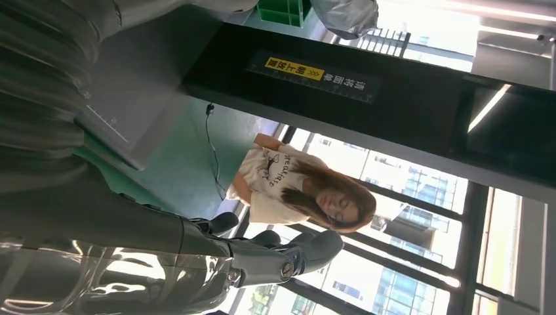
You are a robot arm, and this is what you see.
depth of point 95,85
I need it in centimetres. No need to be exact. 32
